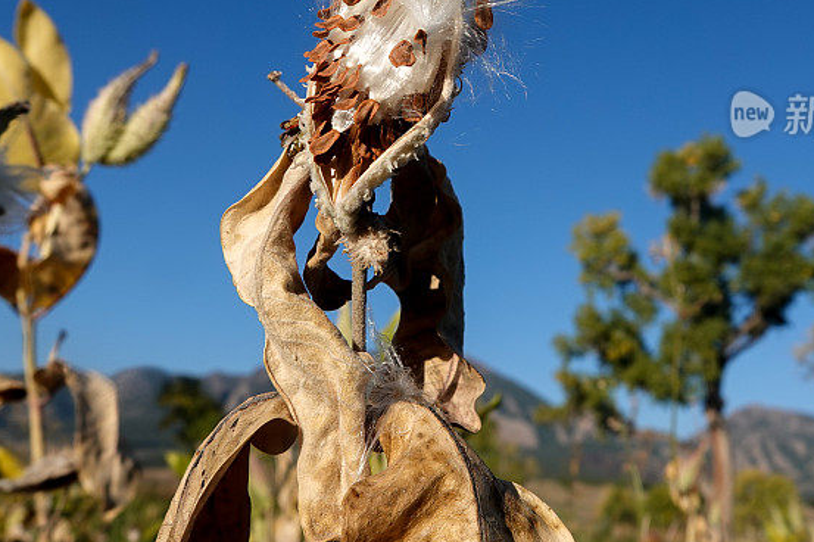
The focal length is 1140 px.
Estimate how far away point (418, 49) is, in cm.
30.5
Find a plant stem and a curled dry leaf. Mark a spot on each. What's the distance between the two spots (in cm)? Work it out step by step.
Plant stem: at (358, 307), depth: about 29.8 cm
Curled dry leaf: at (298, 340), depth: about 29.2 cm
Gap in the image plane: about 1.7 cm
Depth gap = 29.8 - 29.2 = 0.6 cm
Total distance = sqrt(gap in the image plane^2 + depth gap^2) = sqrt(1.7^2 + 0.6^2) = 1.8 cm
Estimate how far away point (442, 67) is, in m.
0.309
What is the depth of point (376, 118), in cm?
30.8
